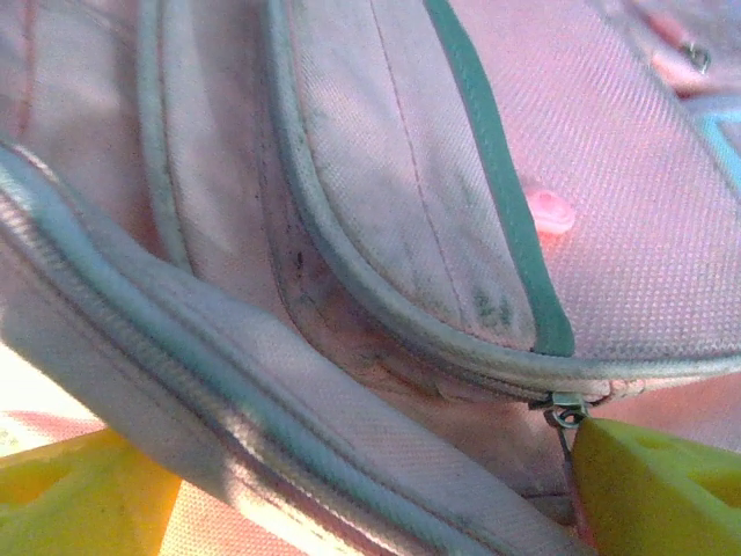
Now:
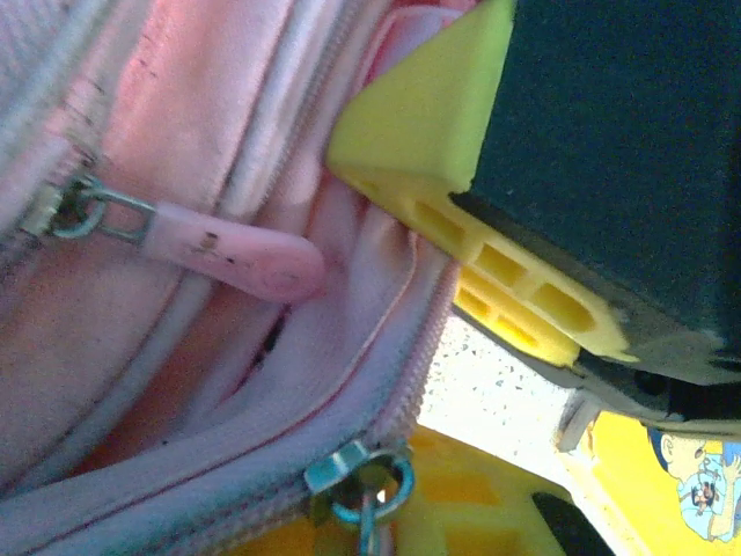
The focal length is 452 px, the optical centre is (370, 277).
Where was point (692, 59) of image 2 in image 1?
out of view
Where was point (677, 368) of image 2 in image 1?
out of view
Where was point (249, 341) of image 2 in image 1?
out of view
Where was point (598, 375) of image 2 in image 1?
out of view
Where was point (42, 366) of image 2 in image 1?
out of view
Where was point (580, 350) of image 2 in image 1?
out of view
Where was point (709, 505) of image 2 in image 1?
out of view
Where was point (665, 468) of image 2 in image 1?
out of view
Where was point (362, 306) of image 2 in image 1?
out of view
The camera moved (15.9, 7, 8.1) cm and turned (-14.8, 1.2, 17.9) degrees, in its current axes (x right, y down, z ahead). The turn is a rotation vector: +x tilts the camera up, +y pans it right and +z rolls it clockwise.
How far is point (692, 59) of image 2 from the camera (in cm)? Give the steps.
Same point in image 1: out of view, so can't triangulate
Estimated depth: about 6.0 cm
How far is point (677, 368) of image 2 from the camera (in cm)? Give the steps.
Same point in image 1: out of view, so can't triangulate
Estimated depth: about 6.6 cm
